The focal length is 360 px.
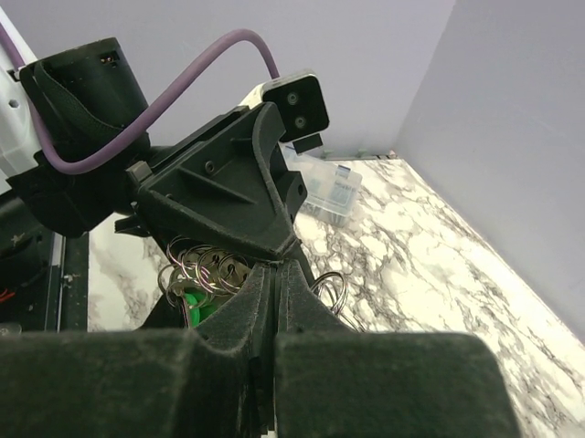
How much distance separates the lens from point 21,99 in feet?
0.803

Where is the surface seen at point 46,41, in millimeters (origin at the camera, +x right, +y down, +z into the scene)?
(-374, -271, 531)

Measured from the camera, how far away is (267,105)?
21.4 centimetres

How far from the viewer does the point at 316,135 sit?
0.274 m

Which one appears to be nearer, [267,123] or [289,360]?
[289,360]

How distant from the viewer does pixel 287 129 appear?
0.262 m

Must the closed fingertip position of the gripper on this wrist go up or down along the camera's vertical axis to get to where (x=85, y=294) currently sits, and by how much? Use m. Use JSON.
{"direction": "down", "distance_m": 0.075}

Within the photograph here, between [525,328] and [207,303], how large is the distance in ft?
1.977

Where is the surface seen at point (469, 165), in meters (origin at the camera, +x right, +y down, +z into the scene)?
(0.370, -0.119, 0.757)

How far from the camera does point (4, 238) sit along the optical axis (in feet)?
1.182

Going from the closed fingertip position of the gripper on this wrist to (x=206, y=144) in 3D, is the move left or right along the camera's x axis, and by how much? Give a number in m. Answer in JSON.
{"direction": "left", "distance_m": 0.042}

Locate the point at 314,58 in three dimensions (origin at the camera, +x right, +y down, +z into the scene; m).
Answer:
(0.039, -0.325, 0.711)

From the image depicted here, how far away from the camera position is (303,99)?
9.81 inches

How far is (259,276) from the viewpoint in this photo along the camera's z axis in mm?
118

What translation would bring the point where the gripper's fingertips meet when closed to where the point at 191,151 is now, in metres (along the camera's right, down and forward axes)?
(-0.048, -0.056, 0.038)

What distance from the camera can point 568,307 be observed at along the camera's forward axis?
1.983 ft

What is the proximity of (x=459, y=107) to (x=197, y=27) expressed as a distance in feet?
1.796

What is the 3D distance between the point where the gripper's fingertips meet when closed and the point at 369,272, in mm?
467

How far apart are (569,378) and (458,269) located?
21.9 centimetres

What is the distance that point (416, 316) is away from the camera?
54.7 centimetres

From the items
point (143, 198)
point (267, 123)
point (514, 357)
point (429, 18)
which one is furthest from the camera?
point (429, 18)

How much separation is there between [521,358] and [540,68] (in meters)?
0.478

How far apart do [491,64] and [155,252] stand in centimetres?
70.0

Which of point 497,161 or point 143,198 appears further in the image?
point 497,161

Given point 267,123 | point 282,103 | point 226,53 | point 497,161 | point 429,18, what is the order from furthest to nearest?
point 429,18 > point 497,161 > point 226,53 > point 282,103 > point 267,123

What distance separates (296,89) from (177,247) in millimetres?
135

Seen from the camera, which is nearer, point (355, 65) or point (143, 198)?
point (143, 198)
